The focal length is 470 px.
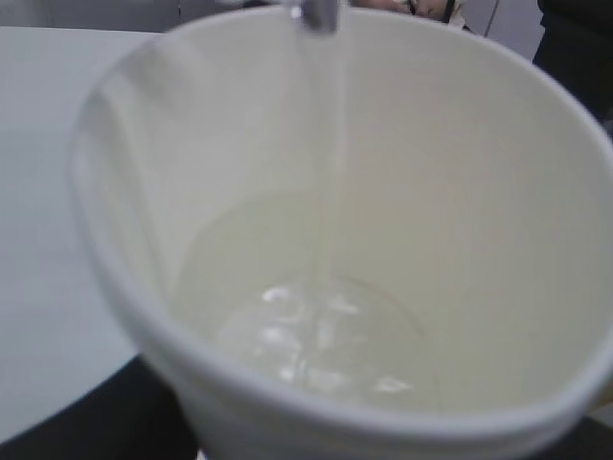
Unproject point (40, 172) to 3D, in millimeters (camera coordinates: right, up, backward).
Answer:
(-205, 32, -366)

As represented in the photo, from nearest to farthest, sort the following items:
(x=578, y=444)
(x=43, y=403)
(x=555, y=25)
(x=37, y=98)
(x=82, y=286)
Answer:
(x=578, y=444) → (x=43, y=403) → (x=82, y=286) → (x=555, y=25) → (x=37, y=98)

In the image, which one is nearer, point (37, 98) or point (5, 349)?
point (5, 349)

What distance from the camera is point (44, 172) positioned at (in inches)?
14.43

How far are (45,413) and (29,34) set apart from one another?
1.594ft

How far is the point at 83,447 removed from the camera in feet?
0.208

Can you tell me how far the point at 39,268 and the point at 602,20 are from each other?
0.429 meters

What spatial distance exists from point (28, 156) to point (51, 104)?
0.086m

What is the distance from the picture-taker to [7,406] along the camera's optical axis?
0.229 m

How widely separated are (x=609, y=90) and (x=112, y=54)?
494 millimetres

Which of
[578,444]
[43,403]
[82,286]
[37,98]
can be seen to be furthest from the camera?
[37,98]

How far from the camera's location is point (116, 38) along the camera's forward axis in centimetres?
57.0

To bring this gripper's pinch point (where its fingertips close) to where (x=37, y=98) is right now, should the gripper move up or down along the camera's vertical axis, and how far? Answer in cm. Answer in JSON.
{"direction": "up", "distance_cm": 14.1}

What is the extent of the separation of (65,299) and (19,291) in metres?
0.027

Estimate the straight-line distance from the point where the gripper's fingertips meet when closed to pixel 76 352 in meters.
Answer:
0.189

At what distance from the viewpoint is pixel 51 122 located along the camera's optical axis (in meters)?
0.421

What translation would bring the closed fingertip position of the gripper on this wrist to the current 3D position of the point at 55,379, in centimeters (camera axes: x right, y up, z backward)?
(-13.1, -5.2, -12.2)

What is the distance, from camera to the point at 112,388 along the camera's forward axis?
0.080m

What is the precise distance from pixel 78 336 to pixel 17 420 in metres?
0.049

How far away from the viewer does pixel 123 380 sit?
8.2 cm

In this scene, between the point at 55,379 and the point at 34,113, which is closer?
the point at 55,379

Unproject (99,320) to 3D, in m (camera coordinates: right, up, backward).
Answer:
(-0.118, -0.061, -0.271)

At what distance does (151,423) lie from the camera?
0.070 m

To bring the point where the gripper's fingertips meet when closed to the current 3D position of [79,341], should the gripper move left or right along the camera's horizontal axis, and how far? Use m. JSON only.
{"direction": "left", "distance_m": 0.126}

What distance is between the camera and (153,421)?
71 millimetres

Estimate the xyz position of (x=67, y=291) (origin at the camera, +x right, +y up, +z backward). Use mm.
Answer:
(-144, -47, -285)
